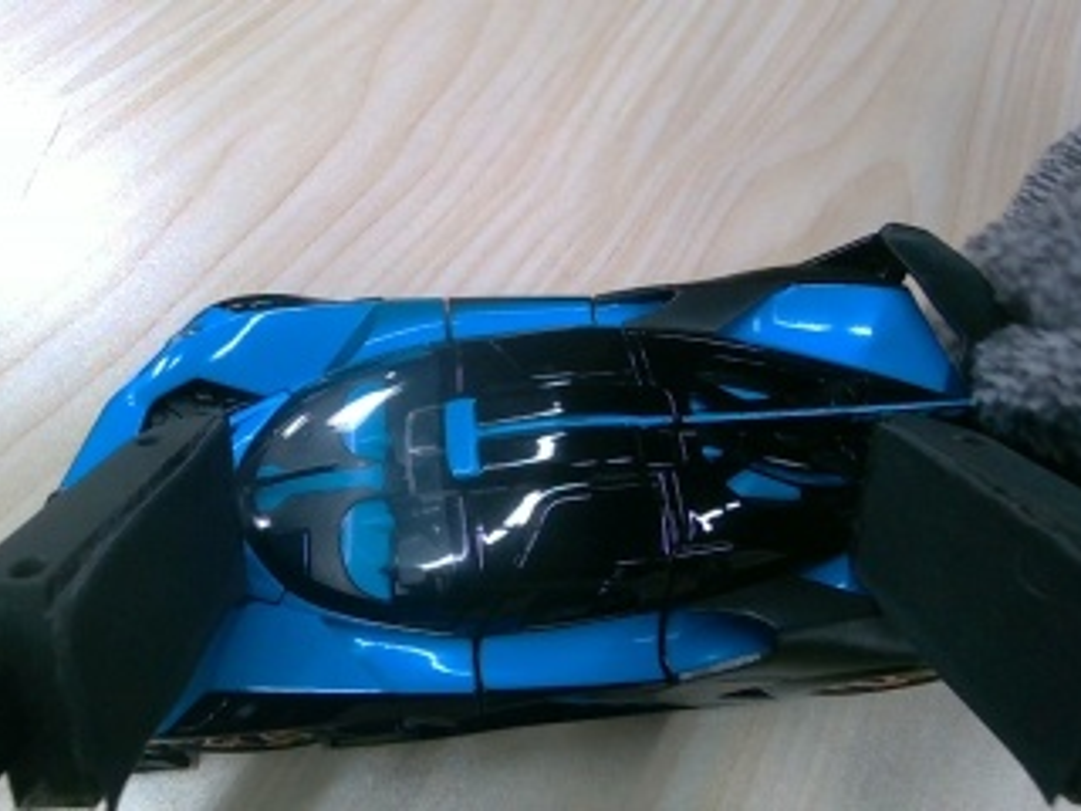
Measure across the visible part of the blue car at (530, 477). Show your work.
Real size ≈ 6.5 cm
Endpoints: (511, 299), (557, 719)
Apparent size = √((557 − 511)² + (719 − 299)²) = 423 px
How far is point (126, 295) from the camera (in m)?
0.151
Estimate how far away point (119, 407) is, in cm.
10.5
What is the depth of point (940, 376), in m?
0.112
